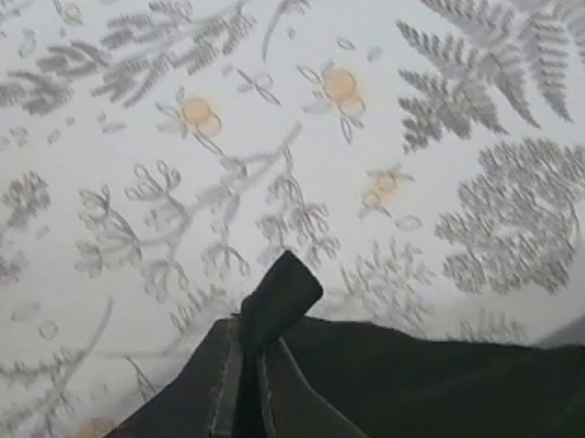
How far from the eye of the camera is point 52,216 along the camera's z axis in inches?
11.00

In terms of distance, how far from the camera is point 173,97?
291 millimetres

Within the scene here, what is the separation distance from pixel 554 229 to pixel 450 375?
0.242 ft

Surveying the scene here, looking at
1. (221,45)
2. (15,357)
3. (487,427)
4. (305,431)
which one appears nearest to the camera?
(305,431)

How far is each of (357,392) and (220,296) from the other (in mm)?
64

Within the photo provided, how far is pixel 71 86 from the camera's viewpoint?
29.1cm

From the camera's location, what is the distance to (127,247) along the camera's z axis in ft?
0.909

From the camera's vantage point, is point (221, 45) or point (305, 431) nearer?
point (305, 431)

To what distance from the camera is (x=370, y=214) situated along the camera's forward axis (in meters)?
0.282

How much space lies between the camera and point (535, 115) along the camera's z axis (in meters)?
0.292

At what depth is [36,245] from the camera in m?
0.277

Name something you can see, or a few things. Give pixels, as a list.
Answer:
- black t-shirt [285, 292]

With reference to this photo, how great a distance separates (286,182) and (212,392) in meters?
0.186

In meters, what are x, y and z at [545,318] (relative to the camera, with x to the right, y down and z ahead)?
(0.094, 0.037, 0.275)

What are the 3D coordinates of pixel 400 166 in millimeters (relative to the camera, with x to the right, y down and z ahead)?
(42, -20, 287)

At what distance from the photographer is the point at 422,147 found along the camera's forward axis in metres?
0.289

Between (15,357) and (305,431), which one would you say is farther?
(15,357)

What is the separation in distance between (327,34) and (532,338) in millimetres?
143
